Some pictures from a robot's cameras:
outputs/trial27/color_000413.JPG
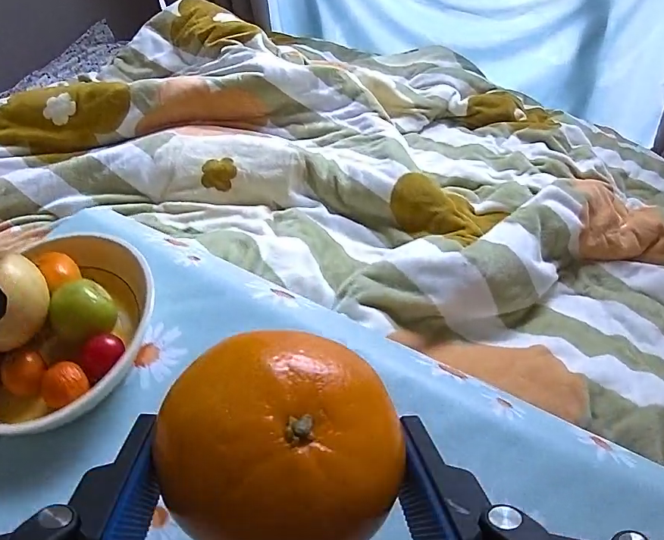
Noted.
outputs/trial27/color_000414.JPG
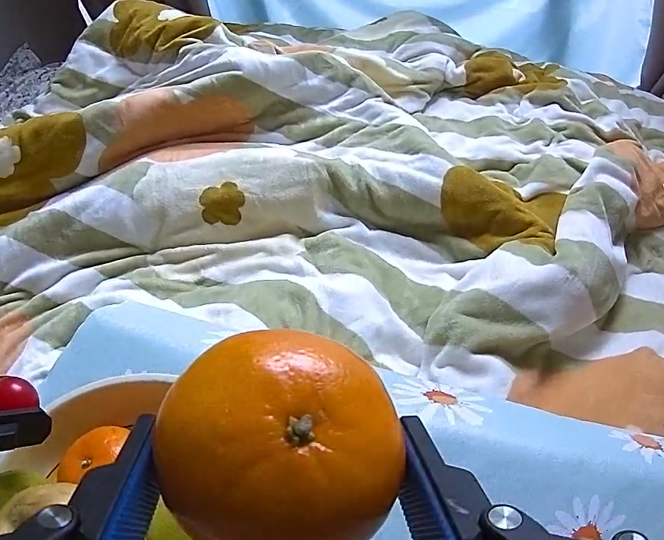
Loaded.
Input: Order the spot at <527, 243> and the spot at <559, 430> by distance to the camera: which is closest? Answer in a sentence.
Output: Pretty sure it's the spot at <559, 430>.
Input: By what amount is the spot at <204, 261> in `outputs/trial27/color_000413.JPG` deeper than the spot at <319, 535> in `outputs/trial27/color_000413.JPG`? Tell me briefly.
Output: By about 32.3 cm.
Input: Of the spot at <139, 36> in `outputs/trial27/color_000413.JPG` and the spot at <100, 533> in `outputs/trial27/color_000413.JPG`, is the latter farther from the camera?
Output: No
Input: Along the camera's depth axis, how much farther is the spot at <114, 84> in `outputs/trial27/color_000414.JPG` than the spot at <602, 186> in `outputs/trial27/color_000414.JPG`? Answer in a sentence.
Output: The spot at <114, 84> in `outputs/trial27/color_000414.JPG` is 25.1 cm farther back.
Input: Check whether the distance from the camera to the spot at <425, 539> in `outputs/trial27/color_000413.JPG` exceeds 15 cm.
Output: No
